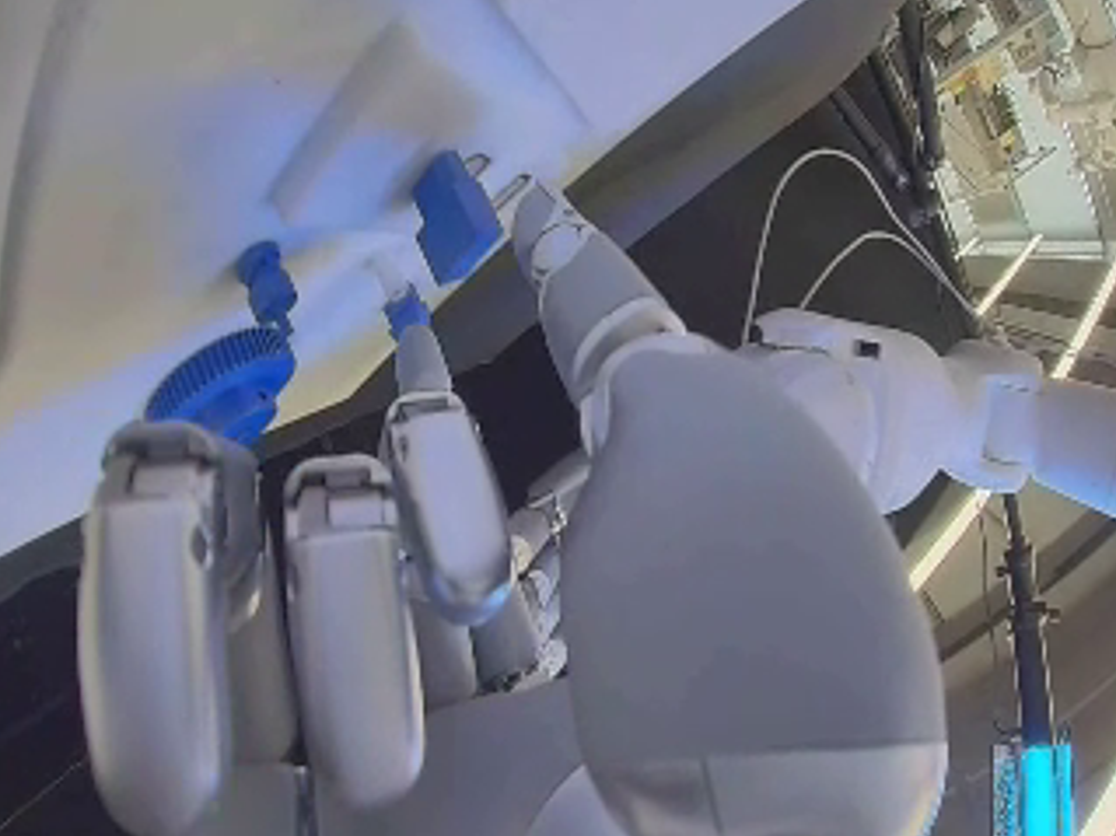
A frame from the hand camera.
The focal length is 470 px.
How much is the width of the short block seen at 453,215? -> 2.4 cm
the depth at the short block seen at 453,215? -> 12.6 cm
